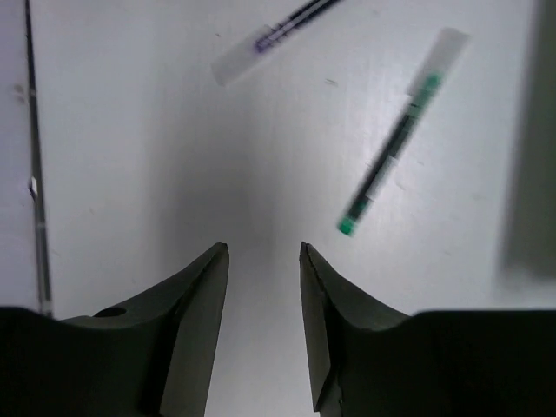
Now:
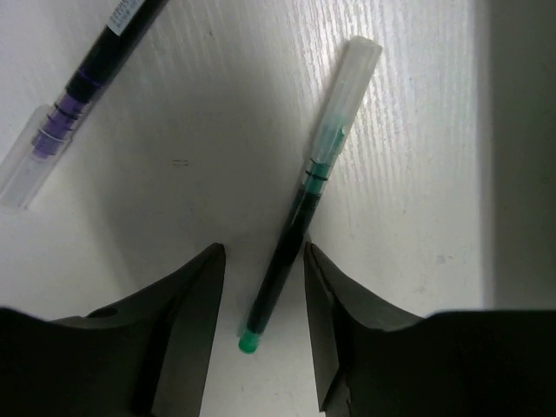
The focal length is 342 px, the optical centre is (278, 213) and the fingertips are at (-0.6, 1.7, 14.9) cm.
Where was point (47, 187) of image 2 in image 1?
[249, 72]
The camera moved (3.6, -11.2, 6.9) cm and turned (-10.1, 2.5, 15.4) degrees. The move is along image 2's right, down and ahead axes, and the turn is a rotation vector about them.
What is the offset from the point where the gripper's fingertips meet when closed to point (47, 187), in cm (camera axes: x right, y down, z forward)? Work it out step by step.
Match in image 1: (249, 72)
Lens distortion: small
With the camera's turn undone = (249, 72) rotated by (10.1, -2.5, -15.4) degrees = (182, 11)
Shift in y = 11 − 187 = -176 px
Pixels from centre = 11 − 213 = -202 px
Depth = (focal length × move down − pixels from centre × move ahead) ÷ shift = (342 × (-11.2) − (-202) × 6.9) ÷ (-176) = (-3830.4 − (-1393.8)) ÷ (-176) = -2436.6 ÷ (-176) = 13.8 cm
Right of the camera = (x − centre x) × depth ÷ focal length = (47 − 278) × 13.8 ÷ 342 = -9.3 cm
Down from the camera = (y − centre y) × depth ÷ focal length = (187 − 213) × 13.8 ÷ 342 = -1.0 cm
From the fingertips = (right, down, depth) − fingertips = (-9.3, -1.0, 13.8) − (-0.6, 1.7, 14.9) = (-8.7, -2.7, -1.1) cm
Between the fingers? no
